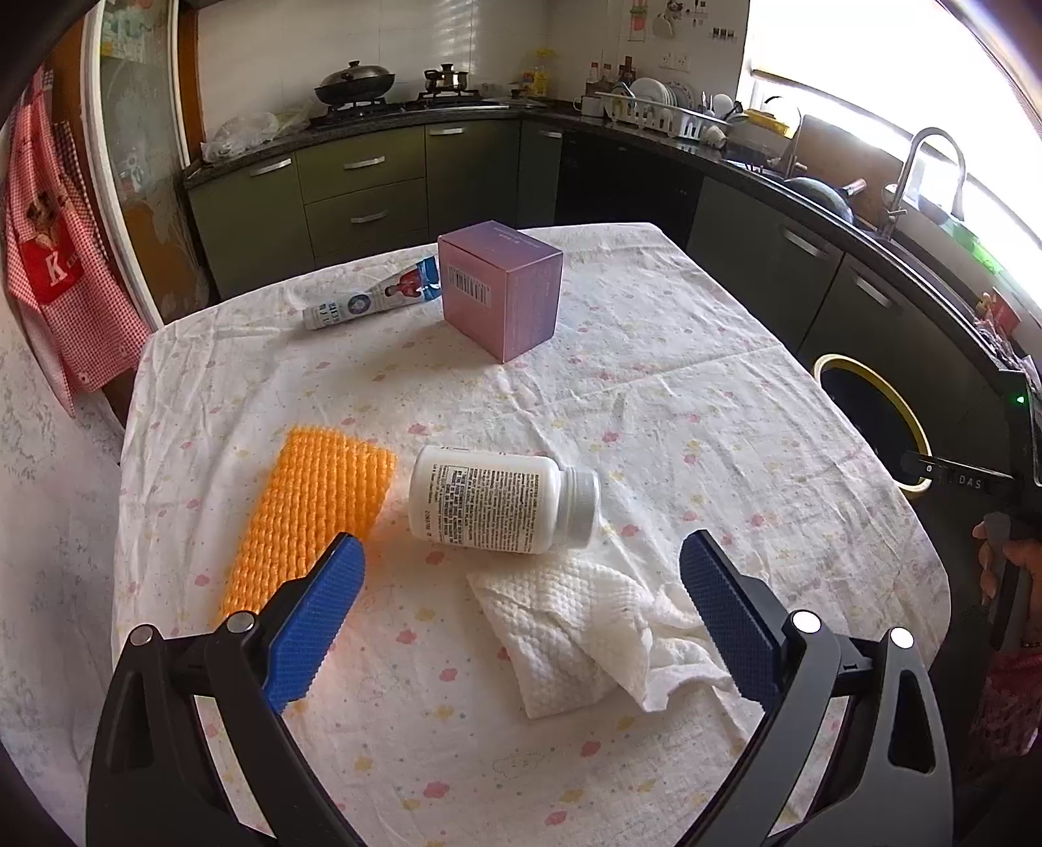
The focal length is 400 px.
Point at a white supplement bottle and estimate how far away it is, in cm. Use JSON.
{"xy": [468, 498], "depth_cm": 16.9}
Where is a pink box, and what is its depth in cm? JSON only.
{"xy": [501, 277], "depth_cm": 23.9}
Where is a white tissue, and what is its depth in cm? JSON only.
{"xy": [577, 627], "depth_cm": 16.1}
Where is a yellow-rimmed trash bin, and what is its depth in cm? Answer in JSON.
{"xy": [833, 378], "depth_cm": 43.6}
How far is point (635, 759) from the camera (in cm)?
12.9
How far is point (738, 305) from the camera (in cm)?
38.1
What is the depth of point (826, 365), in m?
0.416
